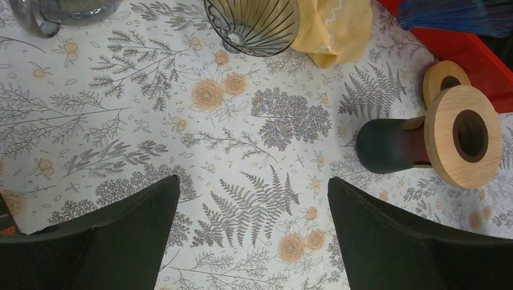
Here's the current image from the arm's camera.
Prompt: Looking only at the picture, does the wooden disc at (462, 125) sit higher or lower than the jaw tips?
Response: higher

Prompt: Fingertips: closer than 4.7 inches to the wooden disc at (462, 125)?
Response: nope

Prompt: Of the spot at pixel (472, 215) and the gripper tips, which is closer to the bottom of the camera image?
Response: the spot at pixel (472, 215)

